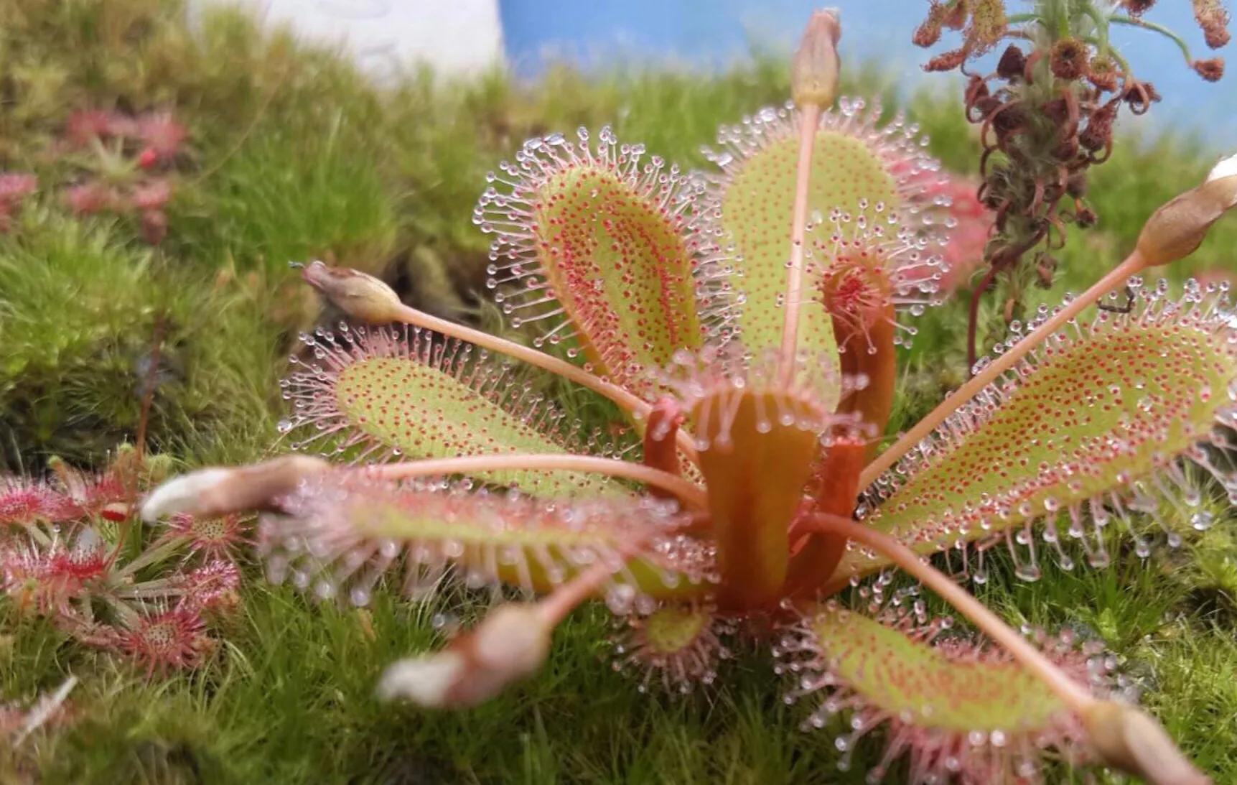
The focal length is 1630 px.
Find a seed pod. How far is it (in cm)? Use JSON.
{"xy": [817, 61], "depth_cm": 10.8}
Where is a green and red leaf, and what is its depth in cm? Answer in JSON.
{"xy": [427, 408], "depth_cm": 10.7}
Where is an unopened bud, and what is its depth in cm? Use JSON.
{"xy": [232, 488], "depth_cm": 8.4}
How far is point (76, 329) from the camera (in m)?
0.124
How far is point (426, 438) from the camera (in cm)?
10.4
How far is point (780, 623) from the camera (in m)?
0.100
